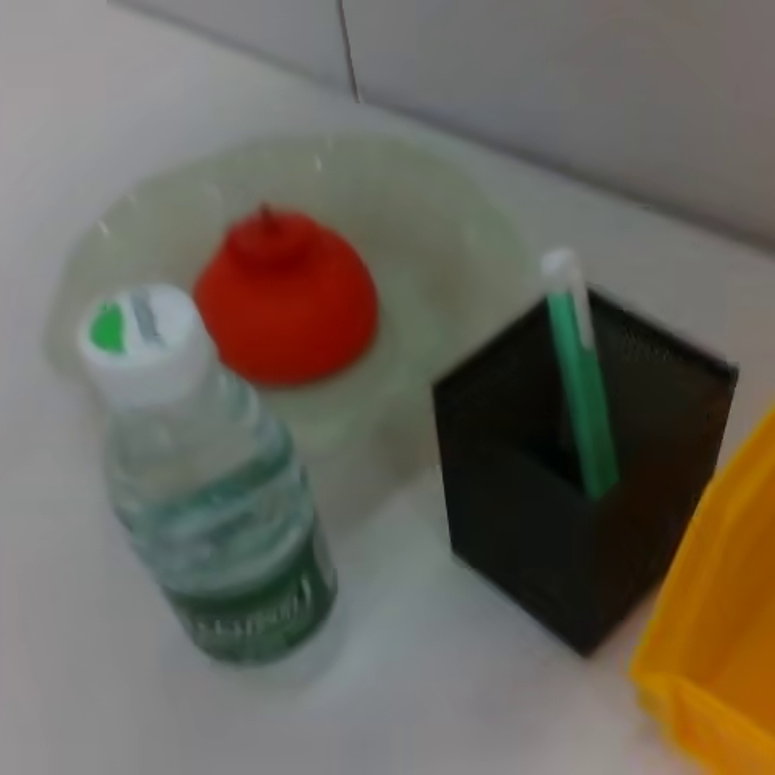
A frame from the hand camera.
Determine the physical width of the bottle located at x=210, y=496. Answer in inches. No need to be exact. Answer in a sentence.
From the image, the width of the bottle located at x=210, y=496 is estimated at 2 in.
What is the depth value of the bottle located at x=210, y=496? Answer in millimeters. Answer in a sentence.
From the viewpoint of this photo, the bottle located at x=210, y=496 is 287 mm away.
